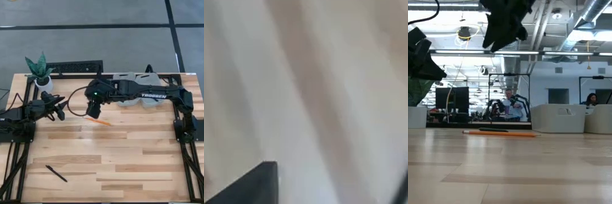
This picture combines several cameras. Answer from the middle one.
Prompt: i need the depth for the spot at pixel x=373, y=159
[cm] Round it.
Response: About 33cm.

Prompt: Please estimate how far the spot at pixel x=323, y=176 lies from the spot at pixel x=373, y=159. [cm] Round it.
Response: About 5cm.

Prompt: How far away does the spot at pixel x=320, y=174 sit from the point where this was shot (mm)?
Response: About 327mm.

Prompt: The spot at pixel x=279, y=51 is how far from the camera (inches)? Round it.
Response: About 14in.

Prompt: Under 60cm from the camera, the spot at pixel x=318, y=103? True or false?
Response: True.

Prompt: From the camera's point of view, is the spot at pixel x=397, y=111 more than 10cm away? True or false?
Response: True.

